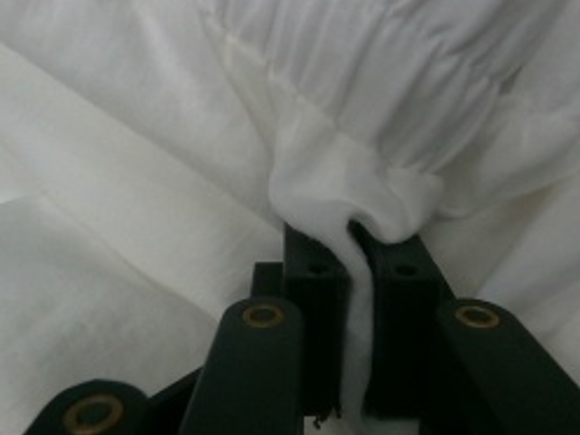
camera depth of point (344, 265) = 9 cm
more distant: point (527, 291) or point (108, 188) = Point (108, 188)
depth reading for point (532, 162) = 10 cm
